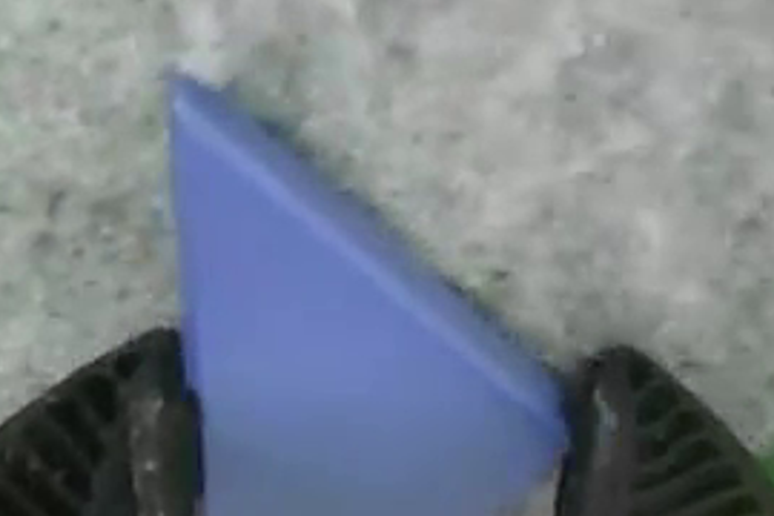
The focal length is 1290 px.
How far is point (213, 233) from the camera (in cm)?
10.3
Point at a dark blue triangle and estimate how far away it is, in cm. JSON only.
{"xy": [319, 399], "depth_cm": 11.0}
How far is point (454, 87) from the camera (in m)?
0.105
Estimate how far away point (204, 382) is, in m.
0.109
